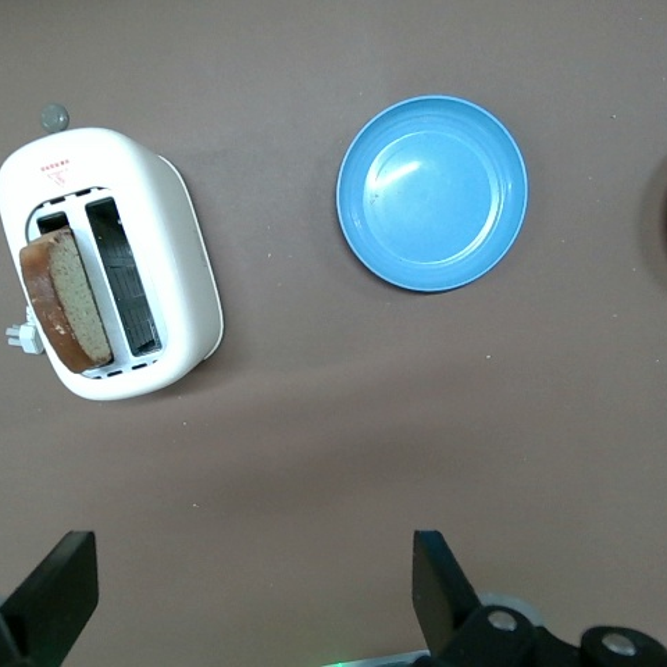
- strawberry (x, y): not in frame
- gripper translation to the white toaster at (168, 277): left by 3.5 inches, up by 3.5 inches and forward by 11.1 inches
